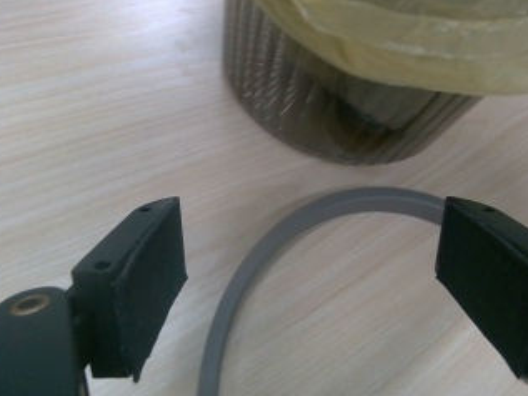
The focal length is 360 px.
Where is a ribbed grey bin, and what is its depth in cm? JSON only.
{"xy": [338, 113], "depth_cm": 18.9}
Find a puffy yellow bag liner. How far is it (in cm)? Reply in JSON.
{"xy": [457, 37], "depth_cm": 12.9}
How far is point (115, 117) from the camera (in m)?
0.207
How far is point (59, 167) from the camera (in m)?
0.186
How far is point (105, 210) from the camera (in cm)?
18.0
